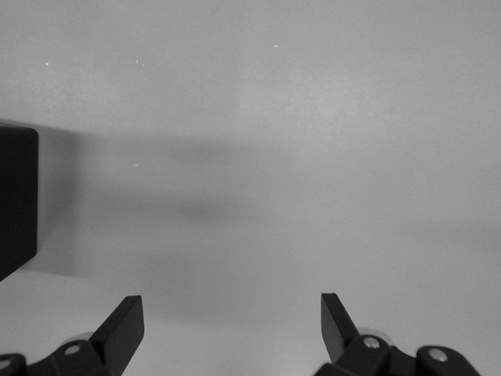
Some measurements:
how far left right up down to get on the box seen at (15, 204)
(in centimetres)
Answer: 34.1 to the left / 0.5 up
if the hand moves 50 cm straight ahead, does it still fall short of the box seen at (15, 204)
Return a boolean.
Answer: False
